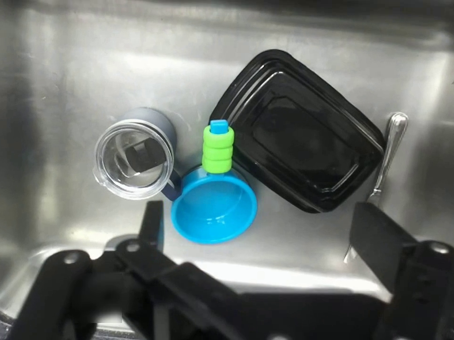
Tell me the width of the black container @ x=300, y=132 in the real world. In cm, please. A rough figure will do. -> around 15 centimeters
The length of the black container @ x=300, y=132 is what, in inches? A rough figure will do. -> around 8 inches
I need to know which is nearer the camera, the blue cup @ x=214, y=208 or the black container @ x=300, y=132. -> the black container
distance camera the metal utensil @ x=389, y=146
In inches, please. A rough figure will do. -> around 18 inches
